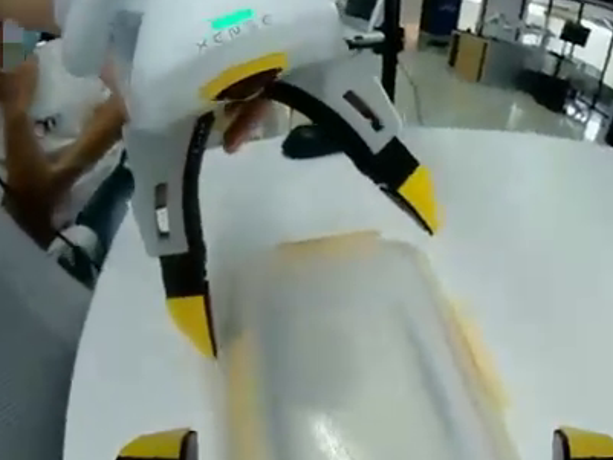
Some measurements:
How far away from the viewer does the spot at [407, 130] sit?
Approximately 507 mm.
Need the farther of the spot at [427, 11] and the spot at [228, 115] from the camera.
The spot at [427, 11].
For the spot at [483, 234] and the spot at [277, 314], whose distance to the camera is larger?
The spot at [483, 234].
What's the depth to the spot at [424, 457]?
Approximately 146 mm.
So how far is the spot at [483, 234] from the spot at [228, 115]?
Approximately 266 mm.
